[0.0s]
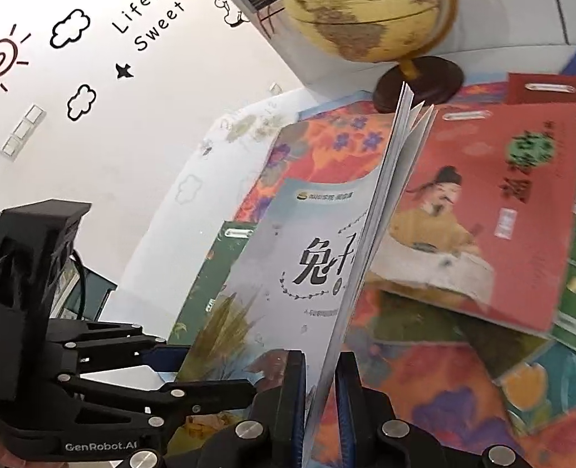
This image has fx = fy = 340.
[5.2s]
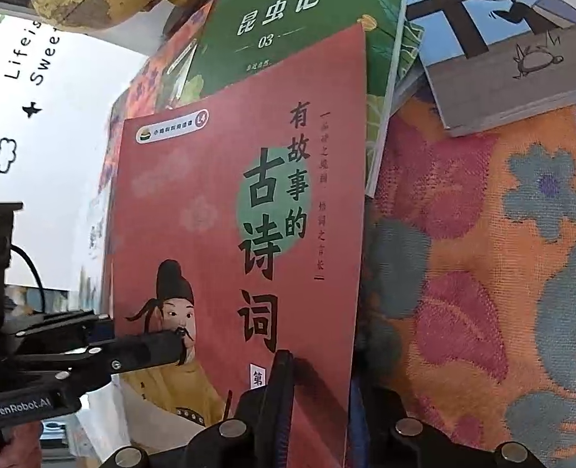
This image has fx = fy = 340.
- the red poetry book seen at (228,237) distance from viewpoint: 15.9 centimeters
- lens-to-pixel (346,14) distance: 12.5 centimeters
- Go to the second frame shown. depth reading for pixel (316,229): 12.4 centimeters
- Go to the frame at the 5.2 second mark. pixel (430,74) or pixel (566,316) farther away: pixel (430,74)
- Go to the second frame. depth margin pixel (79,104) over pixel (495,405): 141.4 centimeters
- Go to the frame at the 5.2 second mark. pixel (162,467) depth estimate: 6.3 centimeters
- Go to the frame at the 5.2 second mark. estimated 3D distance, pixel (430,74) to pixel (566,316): 8.8 centimeters
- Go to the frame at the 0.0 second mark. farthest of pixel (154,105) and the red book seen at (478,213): pixel (154,105)
